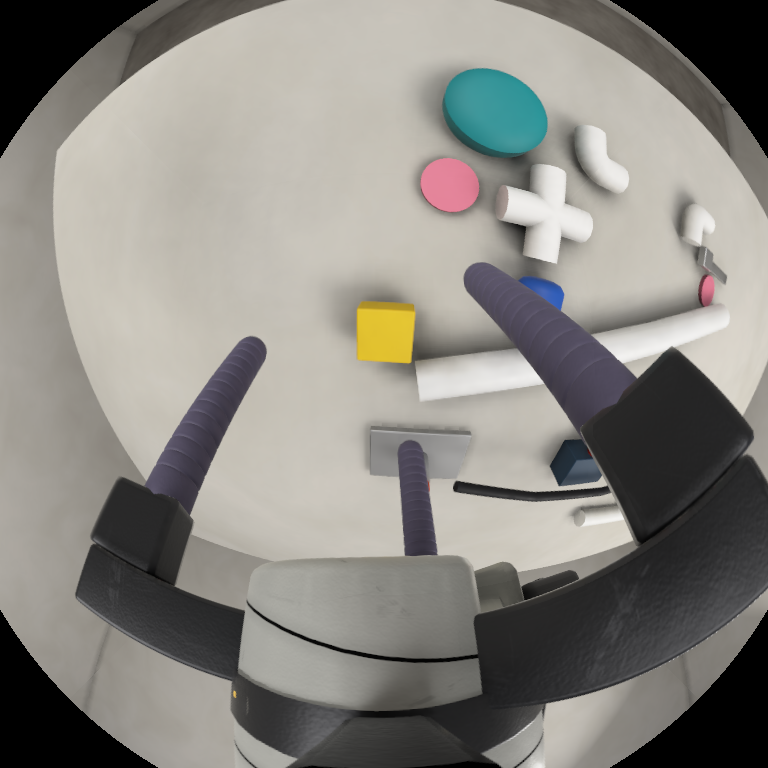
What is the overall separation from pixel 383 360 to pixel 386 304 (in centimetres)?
5.1

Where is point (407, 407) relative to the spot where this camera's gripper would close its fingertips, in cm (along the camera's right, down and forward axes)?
(3.1, 3.8, 17.9)

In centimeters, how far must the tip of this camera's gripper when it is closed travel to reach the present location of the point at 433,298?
14.0

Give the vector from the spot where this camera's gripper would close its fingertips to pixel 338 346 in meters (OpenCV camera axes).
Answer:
(-0.046, -0.030, 0.142)

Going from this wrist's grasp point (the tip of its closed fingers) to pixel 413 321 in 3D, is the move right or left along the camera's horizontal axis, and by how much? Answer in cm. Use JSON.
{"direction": "right", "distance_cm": 2.8}

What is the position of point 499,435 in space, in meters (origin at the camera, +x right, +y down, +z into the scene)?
(0.156, 0.070, 0.336)

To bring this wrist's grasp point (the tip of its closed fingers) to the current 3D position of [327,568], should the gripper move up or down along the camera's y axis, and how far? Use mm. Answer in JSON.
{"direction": "down", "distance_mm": 39}

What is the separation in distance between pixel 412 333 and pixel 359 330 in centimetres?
4.6

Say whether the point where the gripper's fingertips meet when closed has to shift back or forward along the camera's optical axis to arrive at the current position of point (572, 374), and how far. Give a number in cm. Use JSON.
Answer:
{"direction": "back", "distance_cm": 9.7}

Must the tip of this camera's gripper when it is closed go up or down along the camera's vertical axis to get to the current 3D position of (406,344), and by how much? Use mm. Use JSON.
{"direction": "up", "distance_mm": 24}

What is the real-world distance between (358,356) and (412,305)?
0.068 metres

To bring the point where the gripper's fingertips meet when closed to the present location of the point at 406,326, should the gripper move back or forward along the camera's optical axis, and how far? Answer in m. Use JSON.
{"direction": "forward", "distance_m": 0.084}

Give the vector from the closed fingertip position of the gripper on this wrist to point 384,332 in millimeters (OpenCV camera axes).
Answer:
(3, -34, 89)

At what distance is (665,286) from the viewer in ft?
0.647

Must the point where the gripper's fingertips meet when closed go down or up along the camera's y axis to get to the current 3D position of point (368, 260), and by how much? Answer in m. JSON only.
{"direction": "up", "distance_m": 0.105}

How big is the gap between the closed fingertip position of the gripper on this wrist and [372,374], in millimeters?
158

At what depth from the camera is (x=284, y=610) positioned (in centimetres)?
3.0

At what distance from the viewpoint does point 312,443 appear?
36.3cm

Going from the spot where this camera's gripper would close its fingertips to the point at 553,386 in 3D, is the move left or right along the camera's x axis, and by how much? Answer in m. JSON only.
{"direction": "right", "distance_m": 0.039}

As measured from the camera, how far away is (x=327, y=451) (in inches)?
14.53
